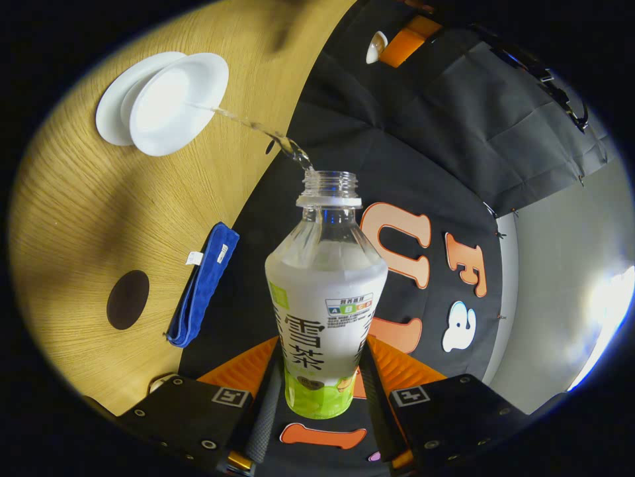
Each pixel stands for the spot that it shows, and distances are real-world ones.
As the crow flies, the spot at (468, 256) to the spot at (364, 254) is 1077mm.
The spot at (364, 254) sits 88mm from the camera.
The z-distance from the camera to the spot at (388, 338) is 578mm.
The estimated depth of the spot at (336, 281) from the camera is 78mm.
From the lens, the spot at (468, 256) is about 868mm away.
